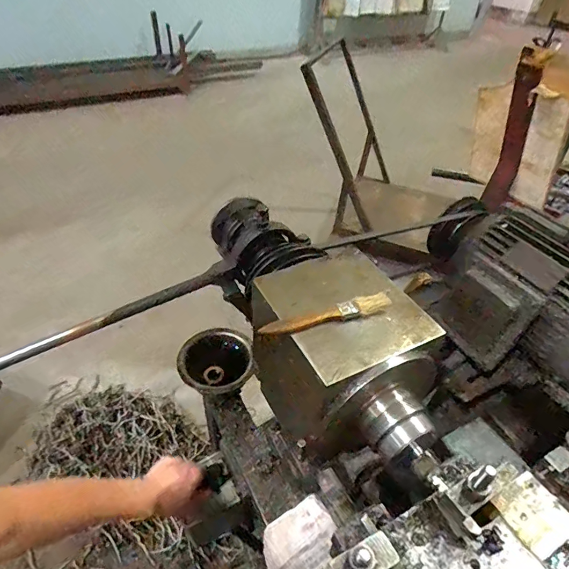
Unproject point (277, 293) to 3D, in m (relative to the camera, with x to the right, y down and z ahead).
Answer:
(-0.009, 0.011, 0.498)

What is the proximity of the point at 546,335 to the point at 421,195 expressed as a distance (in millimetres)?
2111

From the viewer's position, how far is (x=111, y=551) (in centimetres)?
116.0

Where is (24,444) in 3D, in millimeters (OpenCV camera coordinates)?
(-848, 520, 1351)

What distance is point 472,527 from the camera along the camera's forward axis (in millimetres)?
381

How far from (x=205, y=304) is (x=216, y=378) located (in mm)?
1028

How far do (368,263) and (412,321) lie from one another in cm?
10.0

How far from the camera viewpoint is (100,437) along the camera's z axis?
126.8 cm

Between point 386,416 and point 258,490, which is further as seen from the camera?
point 258,490

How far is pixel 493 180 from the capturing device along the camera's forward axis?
35.80 inches

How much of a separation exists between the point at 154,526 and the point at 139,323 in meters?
0.77

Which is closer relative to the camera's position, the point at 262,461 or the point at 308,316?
the point at 308,316

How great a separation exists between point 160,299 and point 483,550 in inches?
18.80

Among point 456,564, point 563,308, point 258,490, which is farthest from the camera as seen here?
point 258,490

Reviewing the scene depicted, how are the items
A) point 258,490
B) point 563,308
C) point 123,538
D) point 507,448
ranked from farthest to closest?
point 123,538
point 507,448
point 258,490
point 563,308

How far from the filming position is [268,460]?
0.65m

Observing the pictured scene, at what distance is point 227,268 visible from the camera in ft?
2.08

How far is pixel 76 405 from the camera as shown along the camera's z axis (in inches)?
54.63

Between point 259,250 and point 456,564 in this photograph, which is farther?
point 259,250

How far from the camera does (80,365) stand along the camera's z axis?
1.68 metres

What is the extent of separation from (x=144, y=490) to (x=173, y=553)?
81.1cm

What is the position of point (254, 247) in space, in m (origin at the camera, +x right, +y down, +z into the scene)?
(-0.047, -0.057, 0.636)

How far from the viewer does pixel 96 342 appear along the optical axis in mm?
1683
